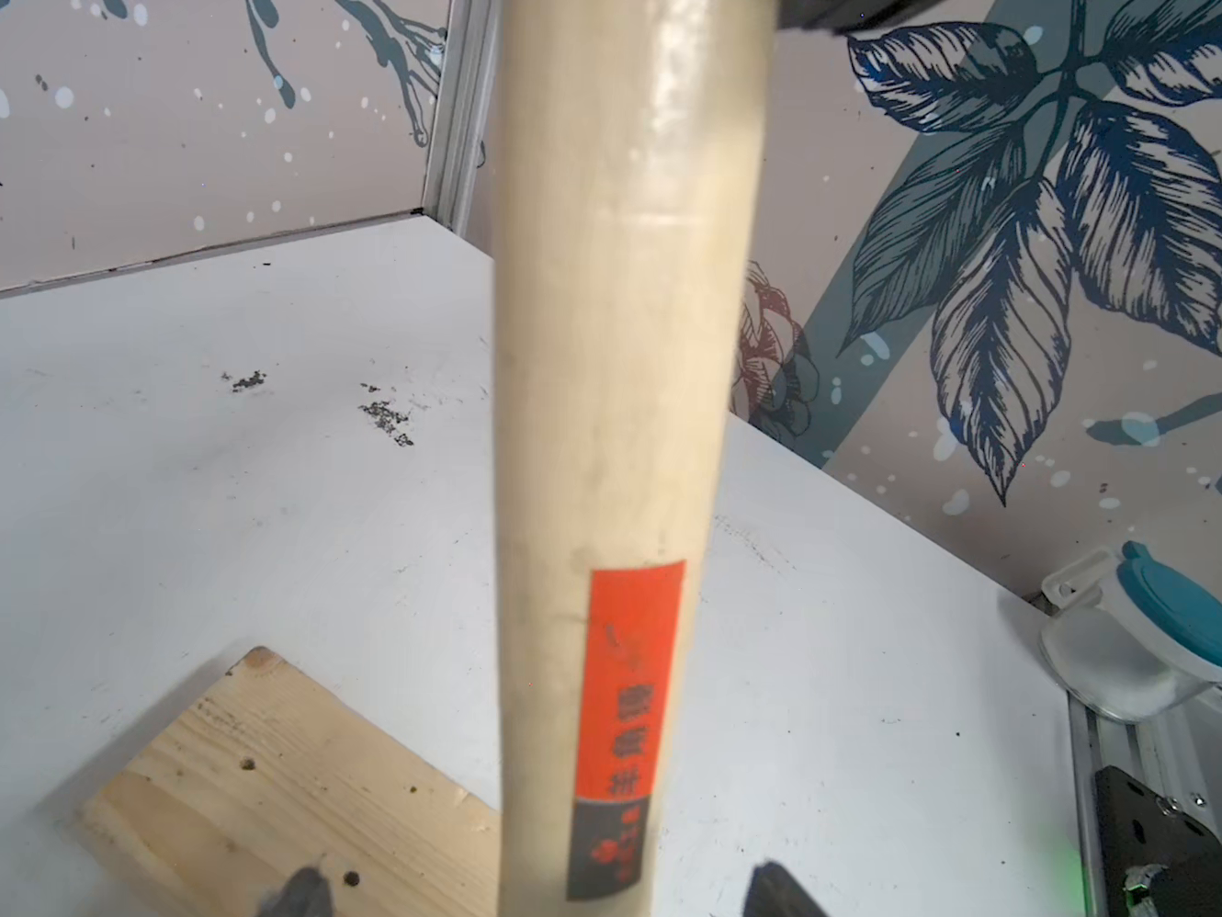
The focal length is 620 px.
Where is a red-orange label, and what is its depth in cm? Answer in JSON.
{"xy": [635, 599], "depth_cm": 8.5}
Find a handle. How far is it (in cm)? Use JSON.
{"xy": [628, 85], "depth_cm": 6.3}
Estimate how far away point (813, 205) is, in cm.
52.4
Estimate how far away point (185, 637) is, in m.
0.284
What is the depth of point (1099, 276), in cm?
44.4
